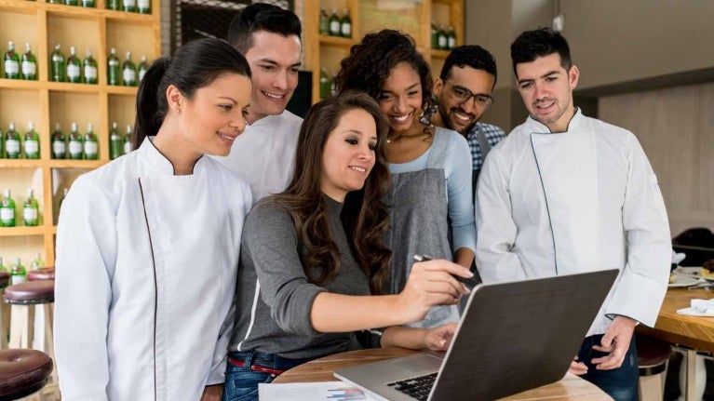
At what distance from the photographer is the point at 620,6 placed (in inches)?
173

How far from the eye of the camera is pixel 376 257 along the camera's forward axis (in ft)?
5.24

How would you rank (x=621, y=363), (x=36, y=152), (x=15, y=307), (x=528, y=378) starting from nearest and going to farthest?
(x=528, y=378)
(x=621, y=363)
(x=15, y=307)
(x=36, y=152)

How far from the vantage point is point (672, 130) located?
15.4ft

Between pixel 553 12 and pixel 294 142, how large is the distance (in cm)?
391

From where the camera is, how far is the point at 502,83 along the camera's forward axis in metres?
5.09

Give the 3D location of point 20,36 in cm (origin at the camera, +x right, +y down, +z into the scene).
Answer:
(-234, -114, 414)

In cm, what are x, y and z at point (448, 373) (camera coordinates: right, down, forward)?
(14, 27, 93)

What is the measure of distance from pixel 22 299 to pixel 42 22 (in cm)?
193

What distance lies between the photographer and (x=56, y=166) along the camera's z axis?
4.07 meters

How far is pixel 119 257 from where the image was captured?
1.32m

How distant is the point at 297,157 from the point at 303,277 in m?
0.43

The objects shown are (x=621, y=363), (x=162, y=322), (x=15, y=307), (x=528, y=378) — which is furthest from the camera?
(x=15, y=307)

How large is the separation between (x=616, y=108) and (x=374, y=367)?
4547 millimetres

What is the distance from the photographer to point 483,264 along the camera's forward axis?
1812 millimetres

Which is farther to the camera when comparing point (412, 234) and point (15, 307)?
point (15, 307)

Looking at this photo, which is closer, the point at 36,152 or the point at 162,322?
the point at 162,322

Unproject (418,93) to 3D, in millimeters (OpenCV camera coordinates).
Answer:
(191, -333, 1856)

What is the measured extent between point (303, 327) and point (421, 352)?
16.7 inches

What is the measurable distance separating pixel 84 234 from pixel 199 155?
0.33 m

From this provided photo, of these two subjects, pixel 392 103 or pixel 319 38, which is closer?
pixel 392 103

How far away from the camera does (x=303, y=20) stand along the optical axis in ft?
15.9

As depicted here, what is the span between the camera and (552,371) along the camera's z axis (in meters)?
1.17
